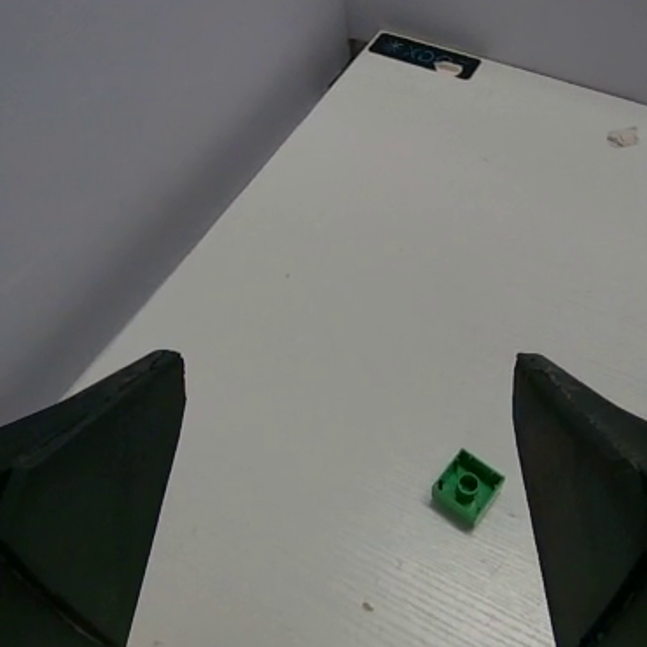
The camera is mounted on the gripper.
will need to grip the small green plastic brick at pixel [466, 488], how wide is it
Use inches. 1.3 in or so.
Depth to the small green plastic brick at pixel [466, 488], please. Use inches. It's about 16.6 in away.
